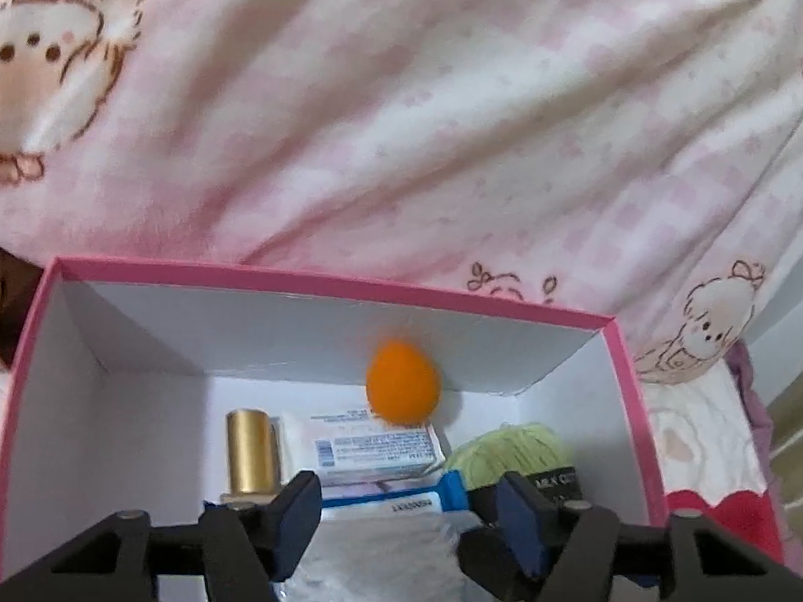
Find the gold cylinder. Give the pixel, then the depth in mm.

(250,451), 264 mm

Locate a pink checked plush blanket and estimate the distance from the camera (mm).

(434,115), 236 mm

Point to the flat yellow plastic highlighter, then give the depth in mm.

I can't see the flat yellow plastic highlighter here.

Point to a pink box, then give the depth in mm.

(22,380), 162 mm

Would you say the orange egg-shaped sponge is wider than 20 mm? Yes or no?

yes

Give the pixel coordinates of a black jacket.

I can't tell, because I don't see any black jacket.

